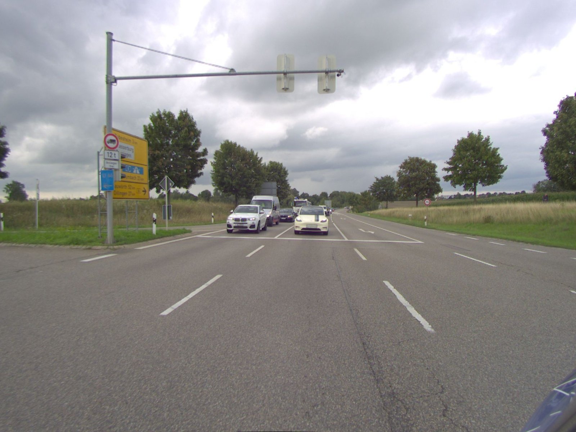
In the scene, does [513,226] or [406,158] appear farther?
[406,158]

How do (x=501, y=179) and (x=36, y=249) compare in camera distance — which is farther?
(x=501, y=179)

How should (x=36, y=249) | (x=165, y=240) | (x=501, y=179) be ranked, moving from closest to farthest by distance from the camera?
1. (x=36, y=249)
2. (x=165, y=240)
3. (x=501, y=179)

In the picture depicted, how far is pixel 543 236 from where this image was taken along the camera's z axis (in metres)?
20.8

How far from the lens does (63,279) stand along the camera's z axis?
685 cm

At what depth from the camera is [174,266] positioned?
28.2 ft

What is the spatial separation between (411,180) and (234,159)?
1303 inches

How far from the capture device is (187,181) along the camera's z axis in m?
36.6

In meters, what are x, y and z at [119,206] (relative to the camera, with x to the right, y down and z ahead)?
(-15.67, -0.83, 32.71)

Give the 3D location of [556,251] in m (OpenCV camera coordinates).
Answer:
(9.98, 1.28, 13.61)

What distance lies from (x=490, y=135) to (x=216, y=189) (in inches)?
1448

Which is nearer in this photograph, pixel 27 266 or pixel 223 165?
pixel 27 266

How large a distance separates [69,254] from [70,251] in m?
0.82

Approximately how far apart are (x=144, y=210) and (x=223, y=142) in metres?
24.2

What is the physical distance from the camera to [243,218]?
19856 mm

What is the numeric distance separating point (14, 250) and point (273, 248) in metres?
8.25

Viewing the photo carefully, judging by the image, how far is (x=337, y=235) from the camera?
63.4ft

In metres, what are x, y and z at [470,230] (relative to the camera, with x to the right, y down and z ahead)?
(12.70, 0.97, 25.37)

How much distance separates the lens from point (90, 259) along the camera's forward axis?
954 centimetres

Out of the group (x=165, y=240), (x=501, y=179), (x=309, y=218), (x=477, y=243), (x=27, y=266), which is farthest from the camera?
(x=501, y=179)

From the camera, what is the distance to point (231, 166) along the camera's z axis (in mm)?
53360

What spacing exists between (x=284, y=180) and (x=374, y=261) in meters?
64.6

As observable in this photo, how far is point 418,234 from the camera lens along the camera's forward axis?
20935 millimetres
